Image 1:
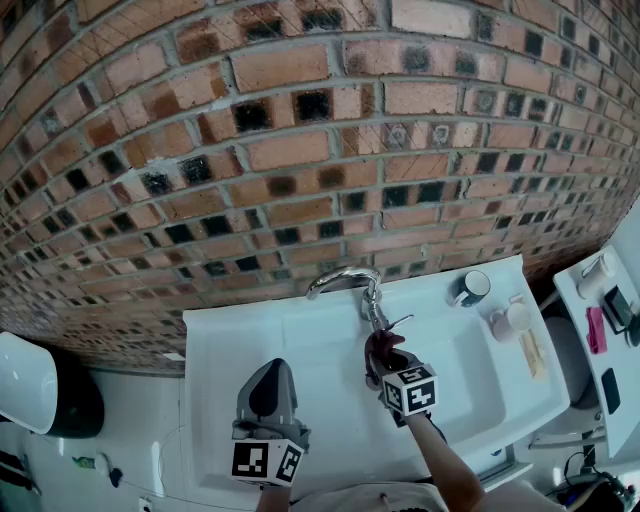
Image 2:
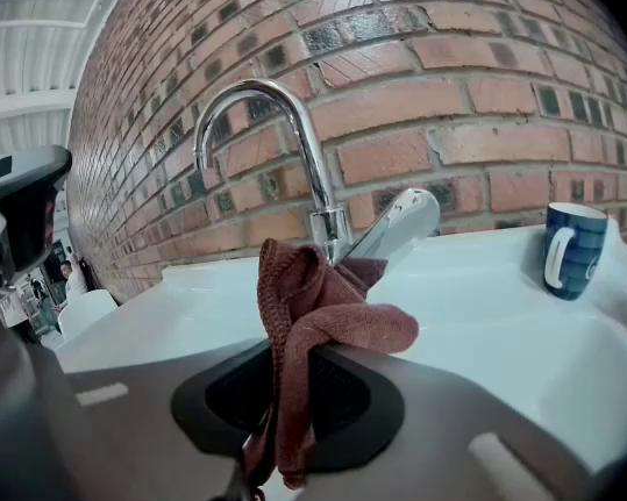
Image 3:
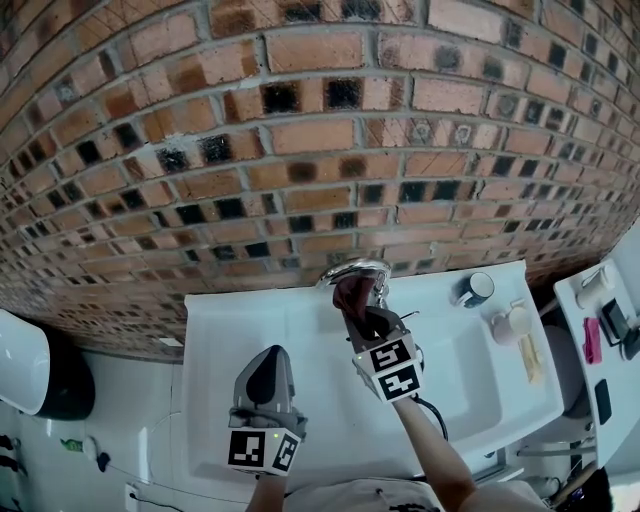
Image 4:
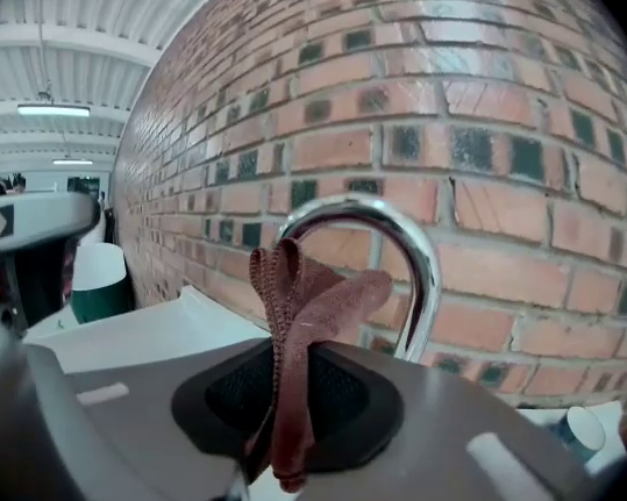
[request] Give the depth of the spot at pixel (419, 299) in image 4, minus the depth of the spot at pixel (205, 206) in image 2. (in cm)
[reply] -19 centimeters
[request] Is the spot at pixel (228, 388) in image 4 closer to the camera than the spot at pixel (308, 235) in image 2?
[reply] yes
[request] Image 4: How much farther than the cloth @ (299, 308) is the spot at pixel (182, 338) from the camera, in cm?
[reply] 18 centimeters
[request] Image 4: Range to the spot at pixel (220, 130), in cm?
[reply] 31 centimeters
